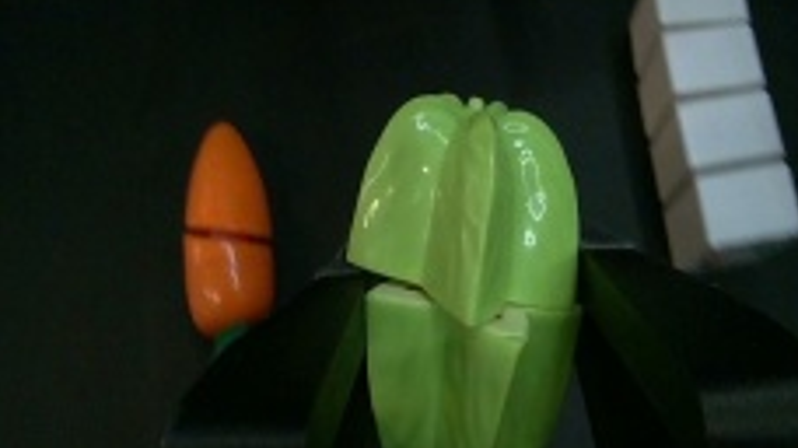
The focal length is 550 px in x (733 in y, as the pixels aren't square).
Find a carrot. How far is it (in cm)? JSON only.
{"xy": [225, 225], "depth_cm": 21.4}
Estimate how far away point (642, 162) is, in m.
0.246
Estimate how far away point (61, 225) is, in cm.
24.0
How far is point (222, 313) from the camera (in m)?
0.211
